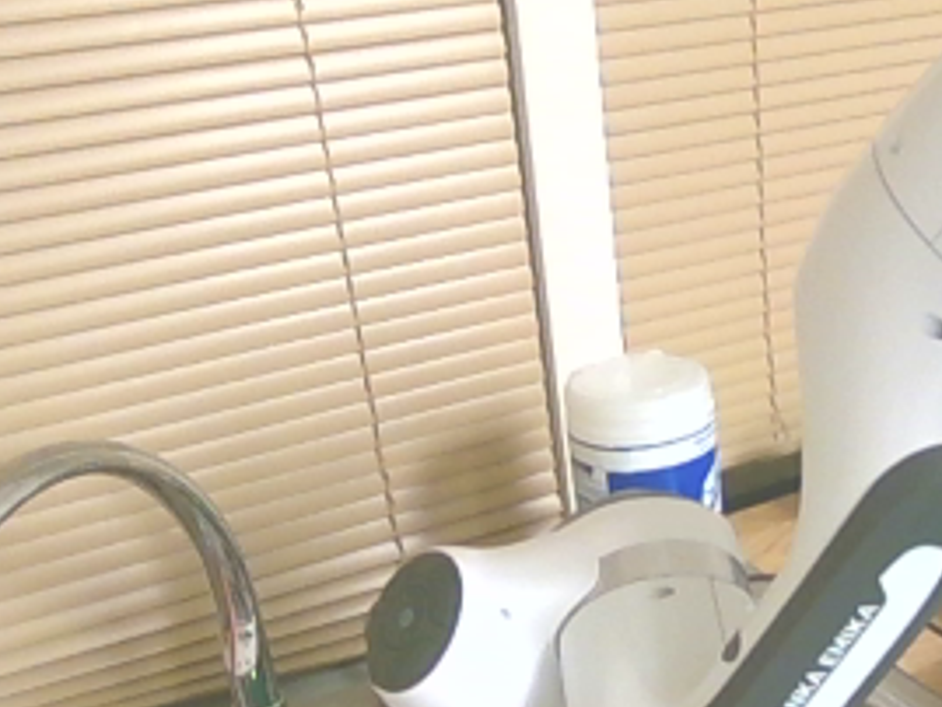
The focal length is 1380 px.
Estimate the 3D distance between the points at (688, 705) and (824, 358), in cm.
16.0
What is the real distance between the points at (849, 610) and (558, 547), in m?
0.18
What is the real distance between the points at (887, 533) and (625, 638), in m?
0.16
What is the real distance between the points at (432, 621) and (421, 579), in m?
0.03
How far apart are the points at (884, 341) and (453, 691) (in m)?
0.27
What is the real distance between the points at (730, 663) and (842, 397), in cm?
12.1
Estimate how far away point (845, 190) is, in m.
0.50
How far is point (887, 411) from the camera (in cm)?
48.7
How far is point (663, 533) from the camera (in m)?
0.64
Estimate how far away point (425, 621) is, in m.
0.63
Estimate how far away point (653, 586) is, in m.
0.62
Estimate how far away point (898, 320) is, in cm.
47.9
